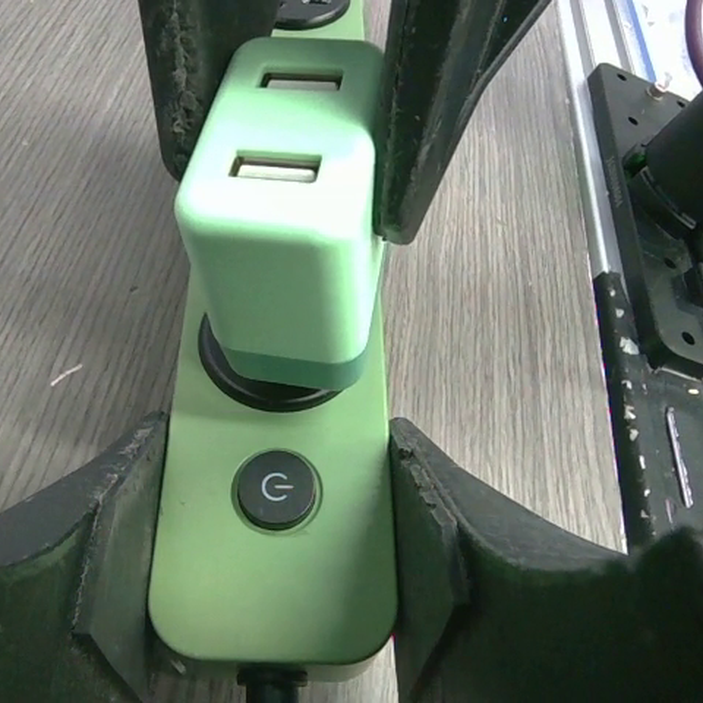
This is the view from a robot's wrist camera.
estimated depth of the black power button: 12.1 centimeters
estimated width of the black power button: 1.5 centimeters
